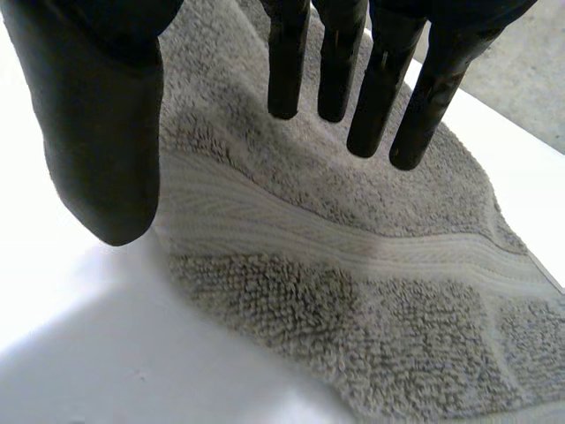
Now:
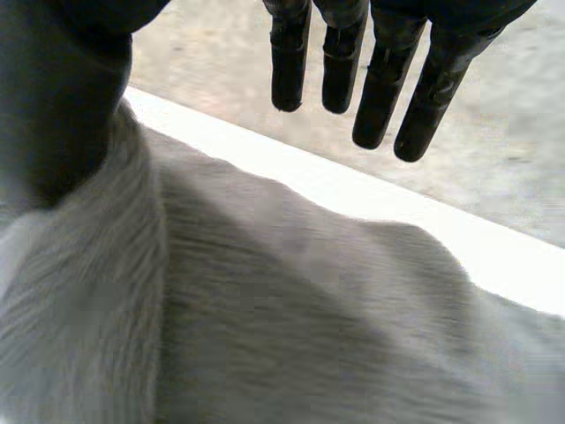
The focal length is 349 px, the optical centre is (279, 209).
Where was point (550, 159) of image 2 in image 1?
out of view
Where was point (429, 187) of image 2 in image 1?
[513, 109]
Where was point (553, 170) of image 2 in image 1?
out of view
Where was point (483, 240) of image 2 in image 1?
[541, 163]
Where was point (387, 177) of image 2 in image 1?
[474, 91]
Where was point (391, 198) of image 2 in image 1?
[468, 108]
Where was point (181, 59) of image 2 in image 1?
out of view
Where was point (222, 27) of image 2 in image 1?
out of view
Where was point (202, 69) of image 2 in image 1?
out of view
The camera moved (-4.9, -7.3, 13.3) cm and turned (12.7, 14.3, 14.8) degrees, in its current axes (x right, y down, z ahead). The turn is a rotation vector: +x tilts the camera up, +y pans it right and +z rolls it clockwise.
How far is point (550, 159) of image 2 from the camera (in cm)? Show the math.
Same point in image 1: out of view, so can't triangulate
Estimated depth ≈ 54.2 cm
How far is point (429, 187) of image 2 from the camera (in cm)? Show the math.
Same point in image 1: (513, 109)
Lens distortion: small
Without the rotation = (513, 109) rotated by (-12.7, -14.3, -14.8) degrees = (378, 158)
Parallax in x = 378 − 429 = -51 px
Pixels from centre = 378 − 279 = 99 px
Depth = (focal length × move right − pixels from centre × move ahead) / parallax = (349 × (-4.9) − 99 × 13.3) / (-51) = (-1710.1 − 1316.7) / (-51) = -3026.8 / (-51) = 59.3 cm
